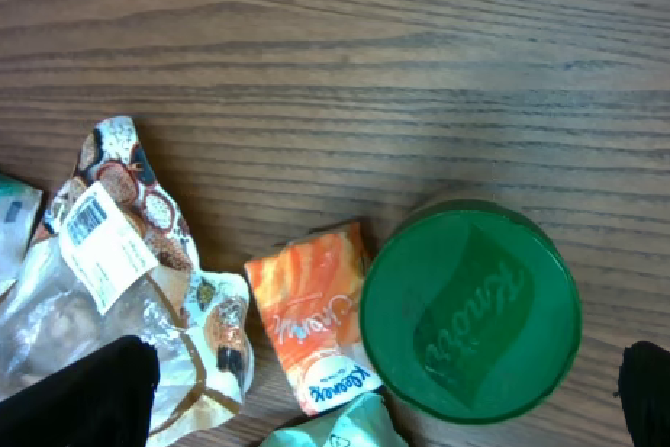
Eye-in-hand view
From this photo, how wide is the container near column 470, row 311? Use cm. 6.4
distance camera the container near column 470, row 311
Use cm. 13.7
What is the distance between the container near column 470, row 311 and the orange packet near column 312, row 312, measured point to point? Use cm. 8.6
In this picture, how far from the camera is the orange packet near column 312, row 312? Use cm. 19.9
